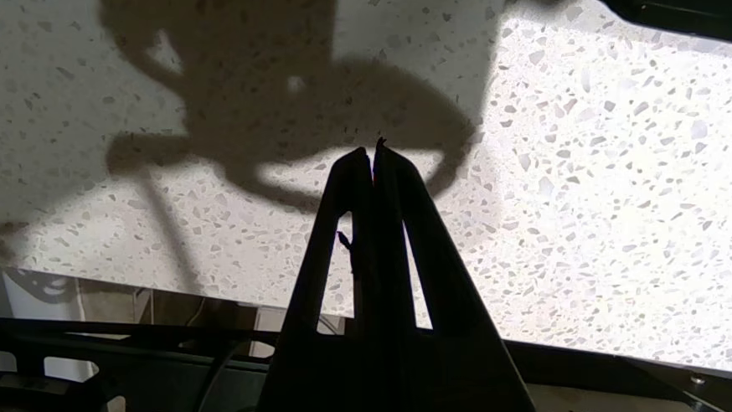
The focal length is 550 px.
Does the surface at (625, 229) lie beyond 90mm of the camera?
Yes.
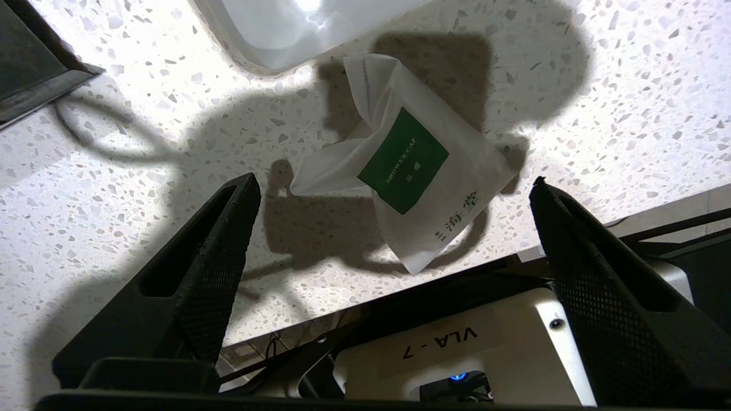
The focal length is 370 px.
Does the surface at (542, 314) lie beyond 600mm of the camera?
No.
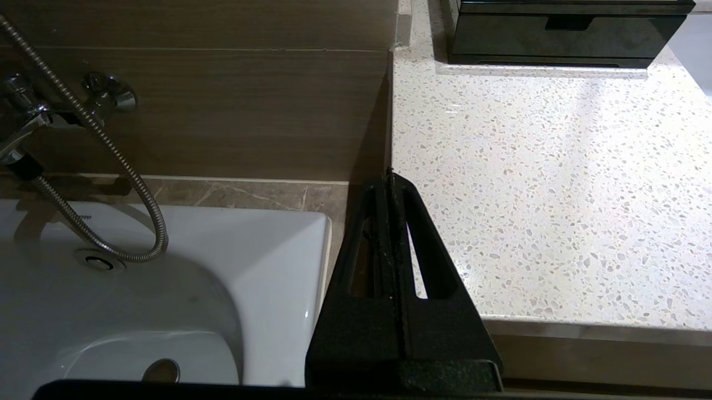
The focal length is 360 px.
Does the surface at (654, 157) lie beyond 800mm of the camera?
No.
